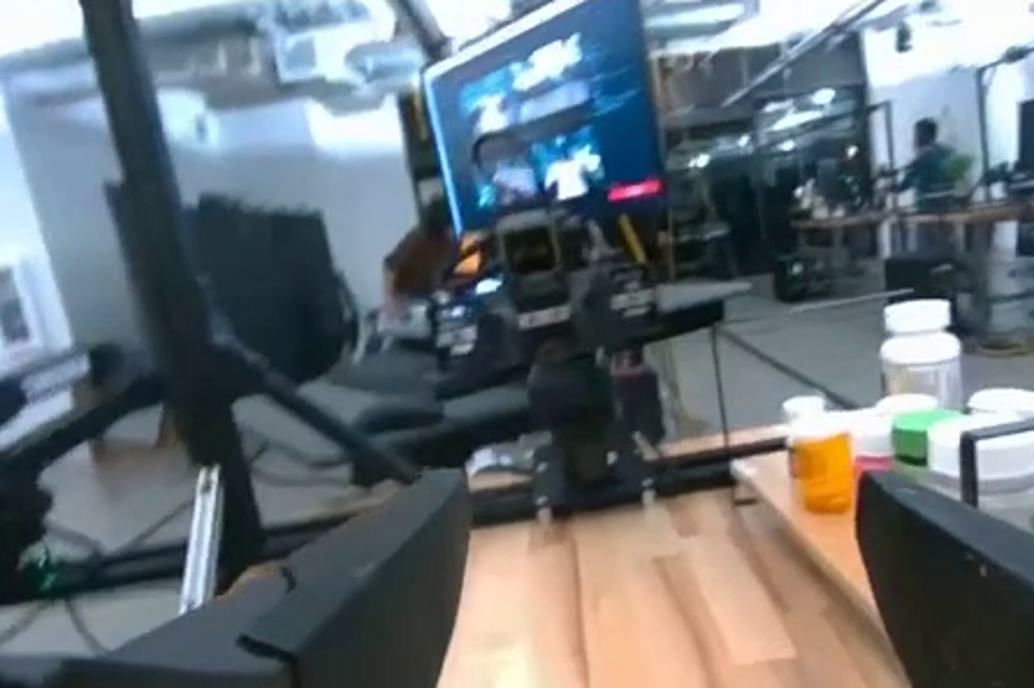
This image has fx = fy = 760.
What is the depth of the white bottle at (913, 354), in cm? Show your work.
True size ≈ 6.4 cm
Endpoints: (882, 354), (960, 354)
Size in pixels = 960 − 882 = 78 px
Distance from the camera = focal length × true size / size in pixels = 760 × 6.4 / 78 = 62.4 cm
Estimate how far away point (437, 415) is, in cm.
97.4
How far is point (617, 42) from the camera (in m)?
1.14
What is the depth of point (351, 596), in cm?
6.8
